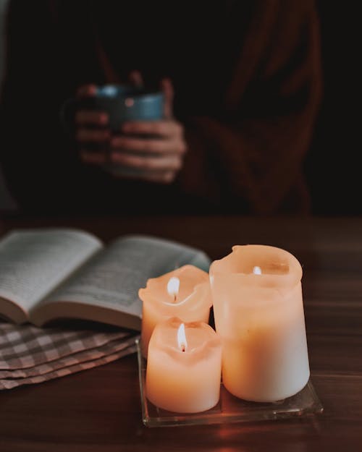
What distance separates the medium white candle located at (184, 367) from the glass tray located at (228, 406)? 5.4 centimetres.
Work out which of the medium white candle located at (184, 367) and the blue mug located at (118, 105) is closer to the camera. The medium white candle.
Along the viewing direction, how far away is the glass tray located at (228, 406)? 74.6 centimetres.
